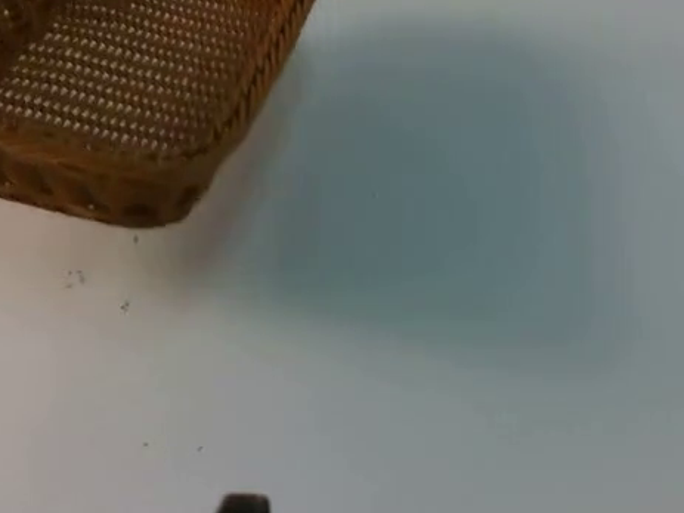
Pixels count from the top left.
please estimate depth for pixel (x=232, y=493)
No need to be exact. Reply in plain English. Answer: From the look of it, pixel (x=232, y=493) is 424mm from the camera.
please estimate depth for pixel (x=235, y=287)
No need to be exact. Reply in plain English. Answer: From the look of it, pixel (x=235, y=287) is 520mm from the camera.
please estimate depth for the basket located at (x=102, y=86)
No need to be exact. Reply in plain English. Answer: From the look of it, the basket located at (x=102, y=86) is 539mm from the camera.
please estimate depth for pixel (x=141, y=404)
No need to be exact. Reply in plain English. Answer: From the look of it, pixel (x=141, y=404) is 459mm from the camera.
please estimate depth for pixel (x=516, y=438)
No need to be exact. Reply in plain English. Answer: From the look of it, pixel (x=516, y=438) is 456mm from the camera.
